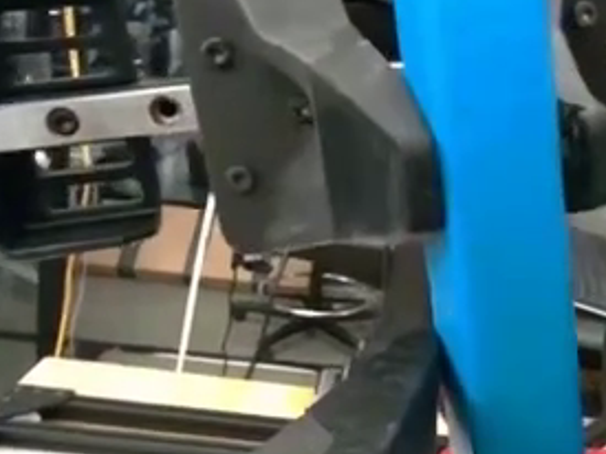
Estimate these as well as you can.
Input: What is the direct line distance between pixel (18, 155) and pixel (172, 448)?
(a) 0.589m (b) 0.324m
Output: (a) 0.589m
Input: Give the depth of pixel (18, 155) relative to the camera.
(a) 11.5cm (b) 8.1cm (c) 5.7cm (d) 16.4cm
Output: (d) 16.4cm
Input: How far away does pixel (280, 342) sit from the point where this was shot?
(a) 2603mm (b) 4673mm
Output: (a) 2603mm
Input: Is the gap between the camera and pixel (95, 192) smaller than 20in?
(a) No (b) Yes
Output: (b) Yes
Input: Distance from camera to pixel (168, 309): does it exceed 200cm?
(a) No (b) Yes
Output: (b) Yes
